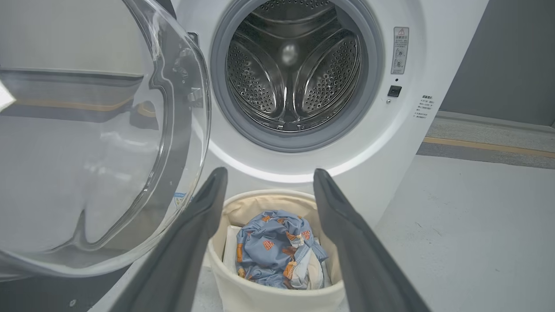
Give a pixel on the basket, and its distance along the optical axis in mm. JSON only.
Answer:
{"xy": [260, 302], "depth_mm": 385}

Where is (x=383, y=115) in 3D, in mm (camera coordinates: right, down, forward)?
(224, -86, 456)

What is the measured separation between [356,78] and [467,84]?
54.58 inches

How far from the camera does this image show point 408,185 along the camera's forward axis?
3.168ft

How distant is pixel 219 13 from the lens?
35.8 cm

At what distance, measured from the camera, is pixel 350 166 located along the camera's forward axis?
51.8cm

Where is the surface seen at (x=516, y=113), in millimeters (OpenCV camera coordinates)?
(1646, -289, 1402)

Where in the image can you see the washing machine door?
(83, 142)

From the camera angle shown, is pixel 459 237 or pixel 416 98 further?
pixel 459 237

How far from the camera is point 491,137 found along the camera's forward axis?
1214mm

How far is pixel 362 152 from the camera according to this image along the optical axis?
507 millimetres

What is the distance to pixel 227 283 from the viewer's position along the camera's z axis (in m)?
0.38

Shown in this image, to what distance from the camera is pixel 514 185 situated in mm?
1018

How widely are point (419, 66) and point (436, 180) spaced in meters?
0.84

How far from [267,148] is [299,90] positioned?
0.33 m

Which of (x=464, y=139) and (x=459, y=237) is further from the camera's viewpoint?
(x=464, y=139)

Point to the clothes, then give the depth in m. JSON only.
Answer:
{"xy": [273, 248], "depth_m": 0.448}

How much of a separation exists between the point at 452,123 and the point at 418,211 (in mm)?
833

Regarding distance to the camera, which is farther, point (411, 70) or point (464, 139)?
point (464, 139)

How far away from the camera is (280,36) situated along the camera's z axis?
25.12 inches
